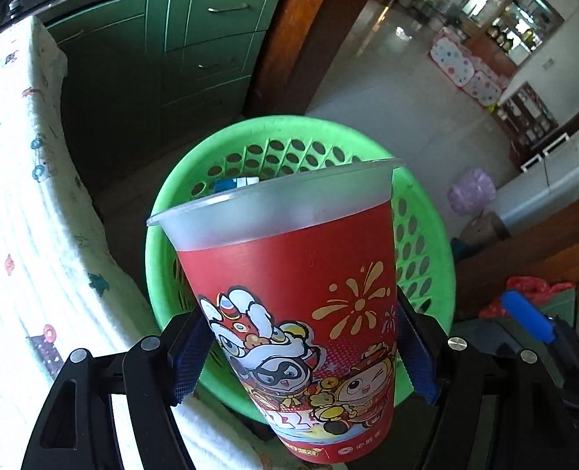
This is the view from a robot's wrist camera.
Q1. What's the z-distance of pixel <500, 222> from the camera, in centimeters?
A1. 117.8 cm or so.

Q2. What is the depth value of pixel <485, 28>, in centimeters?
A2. Around 237.1 cm.

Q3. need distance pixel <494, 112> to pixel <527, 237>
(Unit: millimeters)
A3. It comes to 3060 mm.

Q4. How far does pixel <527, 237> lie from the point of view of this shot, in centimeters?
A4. The depth is 78.2 cm.

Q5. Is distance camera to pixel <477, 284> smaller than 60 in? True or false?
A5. true

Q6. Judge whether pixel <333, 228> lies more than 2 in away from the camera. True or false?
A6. true

